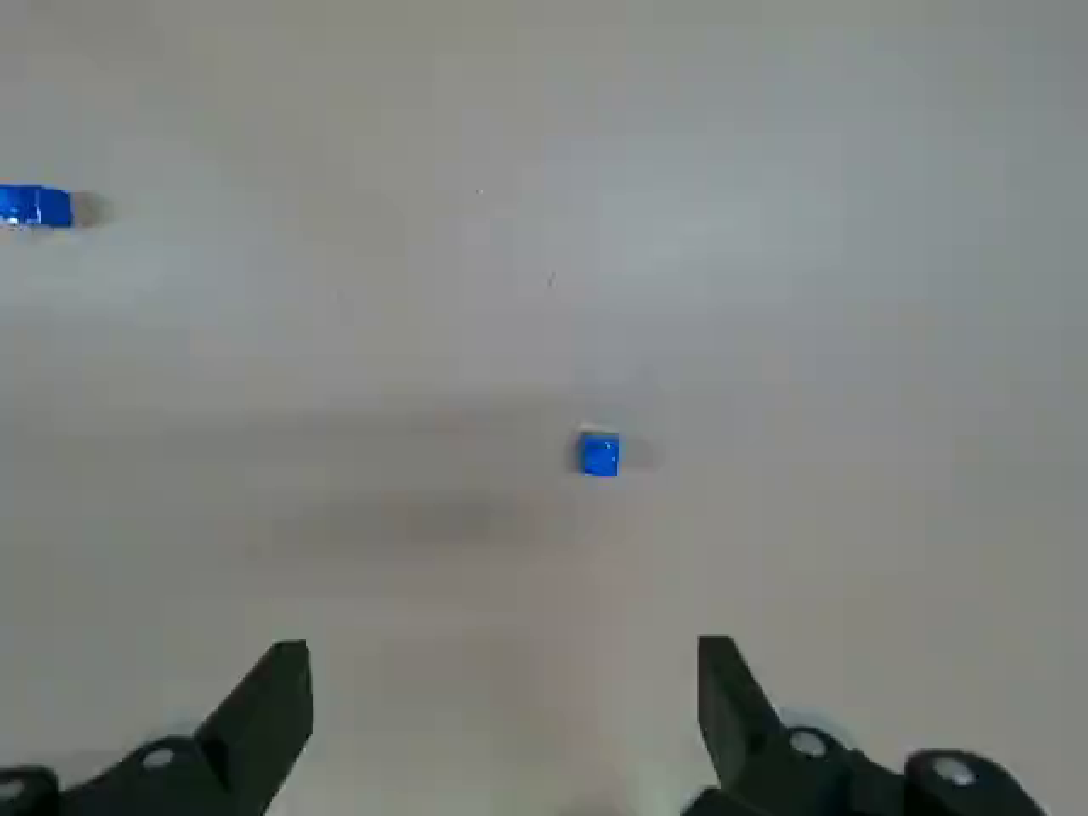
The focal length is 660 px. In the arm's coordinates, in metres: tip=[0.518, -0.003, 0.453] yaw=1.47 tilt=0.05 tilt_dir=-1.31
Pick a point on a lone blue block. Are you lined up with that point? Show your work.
Lone blue block: at (597, 454)
Spot straight below the gripper: (563, 403)
Gap right in the image: about 0.030 m
Gap up in the image: about -0.039 m
Image right, in the arm's axes = (cos(yaw), sin(yaw)) = (cos(1.47), sin(1.47)) = (0.101, 0.995)
Image up, in the arm's axes = (-sin(yaw), cos(yaw)) = (-0.995, 0.101)
Move = gap right * image right + gap up * image up = 0.030 * (0.101, 0.995) + (-0.039) * (-0.995, 0.101) = (0.042, 0.026) m
New position = tip + move = (0.518, -0.003) + (0.042, 0.026) = (0.560, 0.023) m
Distance to move = sqrt(0.042^2 + 0.026^2) = 0.049 m
Lined up (within 0.02 m)? 0.049 >= 0.02, so no
